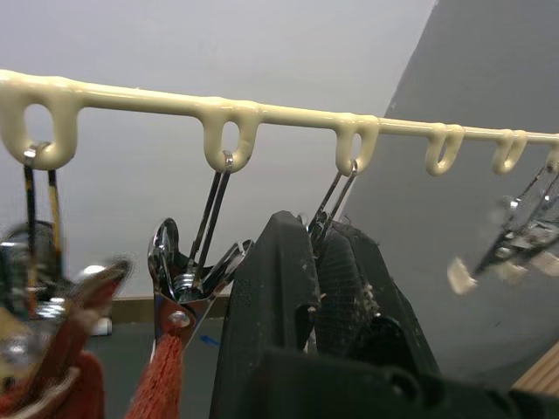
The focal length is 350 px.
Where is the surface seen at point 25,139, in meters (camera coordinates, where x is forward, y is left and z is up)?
(0.100, 0.073, 0.020)

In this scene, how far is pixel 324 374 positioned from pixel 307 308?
0.018 m

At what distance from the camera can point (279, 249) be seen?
0.076 metres

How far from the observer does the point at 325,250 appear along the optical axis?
87mm

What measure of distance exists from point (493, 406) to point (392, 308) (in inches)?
0.84

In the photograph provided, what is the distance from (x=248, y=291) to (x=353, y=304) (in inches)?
0.83

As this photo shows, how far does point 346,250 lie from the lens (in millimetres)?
79

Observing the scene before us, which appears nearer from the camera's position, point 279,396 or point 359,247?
point 279,396

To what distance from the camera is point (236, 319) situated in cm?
6.7

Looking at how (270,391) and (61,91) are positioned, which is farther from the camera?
(61,91)

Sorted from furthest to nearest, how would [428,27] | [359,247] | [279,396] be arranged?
[428,27] > [359,247] > [279,396]

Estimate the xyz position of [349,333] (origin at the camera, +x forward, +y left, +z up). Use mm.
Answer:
(66, -14, -24)

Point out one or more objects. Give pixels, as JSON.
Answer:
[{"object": "hanger bar", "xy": [288, 113]}, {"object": "metal clip", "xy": [179, 278]}]

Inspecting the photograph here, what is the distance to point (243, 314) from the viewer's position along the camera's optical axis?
0.217 feet

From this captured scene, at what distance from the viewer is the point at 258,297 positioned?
65 millimetres

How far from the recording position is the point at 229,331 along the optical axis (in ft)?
0.221

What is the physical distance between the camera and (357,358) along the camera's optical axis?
2.55 inches

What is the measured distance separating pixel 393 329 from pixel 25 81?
99mm
